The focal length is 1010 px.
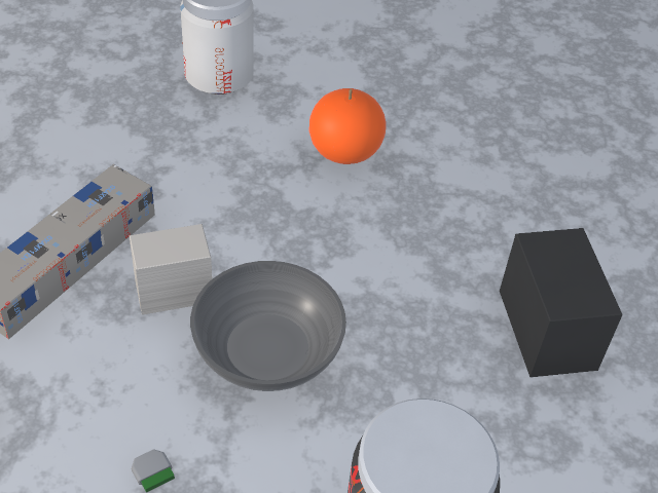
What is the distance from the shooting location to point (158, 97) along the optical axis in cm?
98.6

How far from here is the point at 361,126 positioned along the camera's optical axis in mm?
890

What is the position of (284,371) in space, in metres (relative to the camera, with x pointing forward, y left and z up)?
(0.772, 0.034, -0.095)

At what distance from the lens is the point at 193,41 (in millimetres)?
946

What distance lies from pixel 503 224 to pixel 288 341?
23.2 centimetres

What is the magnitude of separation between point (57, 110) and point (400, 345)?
0.415 m

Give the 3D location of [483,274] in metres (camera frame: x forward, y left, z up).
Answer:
(0.855, -0.130, -0.024)

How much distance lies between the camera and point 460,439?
1.948ft

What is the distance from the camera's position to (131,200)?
2.752 feet

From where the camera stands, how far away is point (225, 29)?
93.0 cm

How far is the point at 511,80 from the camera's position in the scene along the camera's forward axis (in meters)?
1.032

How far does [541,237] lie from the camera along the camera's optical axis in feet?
2.585

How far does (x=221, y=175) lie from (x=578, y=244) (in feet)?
1.064

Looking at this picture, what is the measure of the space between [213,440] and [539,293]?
26.2 centimetres

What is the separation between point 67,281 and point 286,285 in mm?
178

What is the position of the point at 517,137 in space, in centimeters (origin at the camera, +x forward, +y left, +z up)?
(97.4, -18.0, 10.5)

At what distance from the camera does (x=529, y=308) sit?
77.3 cm

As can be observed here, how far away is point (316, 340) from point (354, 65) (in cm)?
35.9
